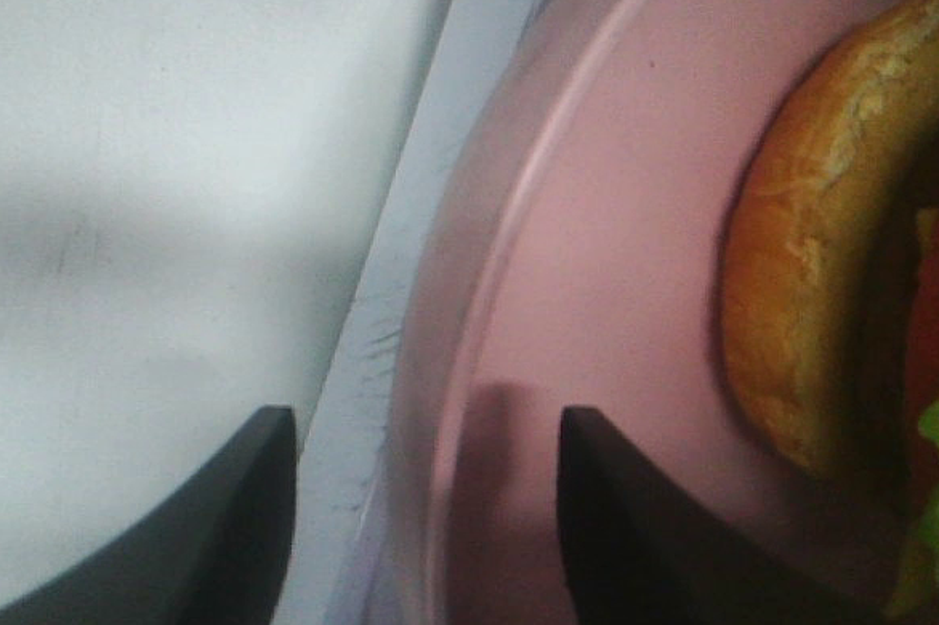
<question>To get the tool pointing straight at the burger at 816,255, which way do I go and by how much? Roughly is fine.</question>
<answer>8 cm to the right and 1 cm up in the gripper's frame.</answer>
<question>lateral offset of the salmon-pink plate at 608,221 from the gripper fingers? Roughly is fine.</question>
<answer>Looks like 4 cm to the right.</answer>
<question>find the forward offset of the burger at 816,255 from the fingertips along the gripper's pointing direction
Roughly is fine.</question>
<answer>Still 5 cm.</answer>
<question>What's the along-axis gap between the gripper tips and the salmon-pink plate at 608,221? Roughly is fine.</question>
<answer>It's 5 cm.</answer>
